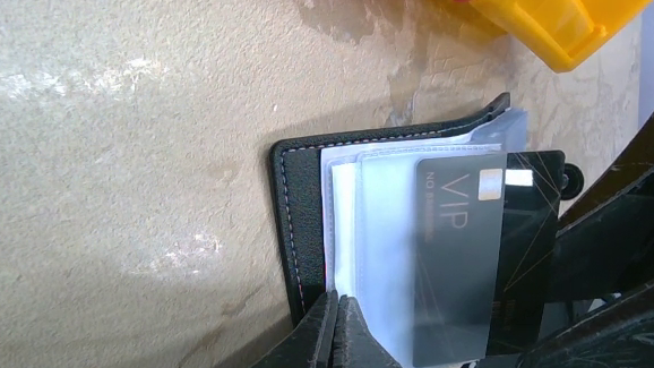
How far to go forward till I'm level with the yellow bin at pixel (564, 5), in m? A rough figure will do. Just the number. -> 0.12
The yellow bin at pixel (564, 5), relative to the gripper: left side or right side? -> right
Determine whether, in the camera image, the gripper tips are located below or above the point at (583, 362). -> above
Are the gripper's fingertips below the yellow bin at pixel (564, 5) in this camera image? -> yes
